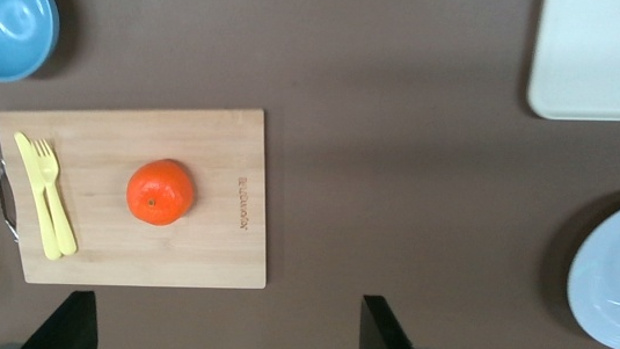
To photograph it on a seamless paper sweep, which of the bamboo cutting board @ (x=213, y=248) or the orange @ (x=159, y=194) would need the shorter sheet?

The orange

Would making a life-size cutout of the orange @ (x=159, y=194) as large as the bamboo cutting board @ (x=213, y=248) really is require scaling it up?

Yes

